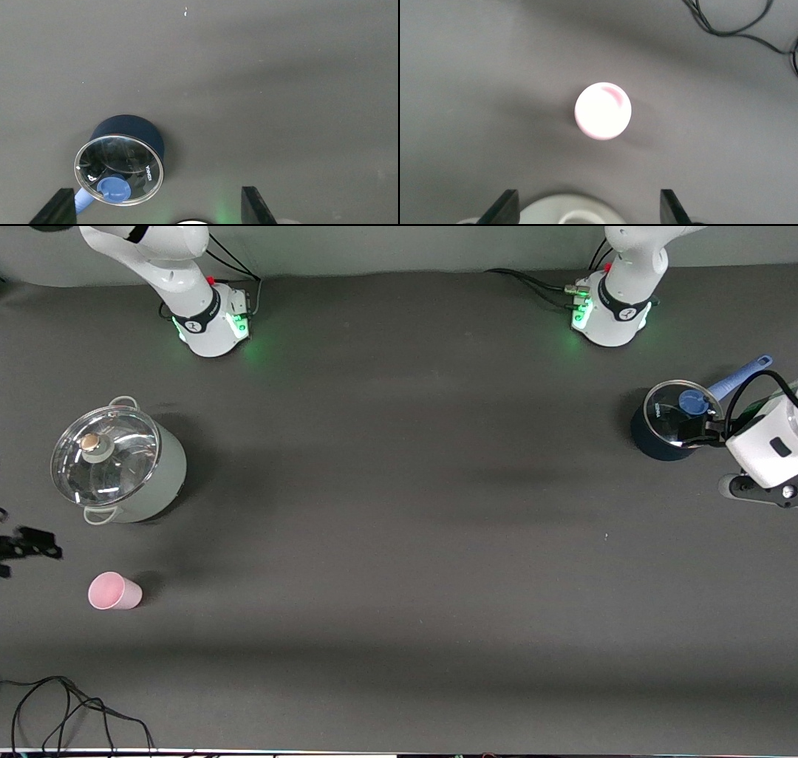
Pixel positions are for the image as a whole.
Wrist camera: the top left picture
1. Please say if the dark blue pot at (124, 162) is on the left or right of the tool.
left
2. fingertips to the dark blue pot at (124, 162), forward component along the tool axis only?
14.0 inches
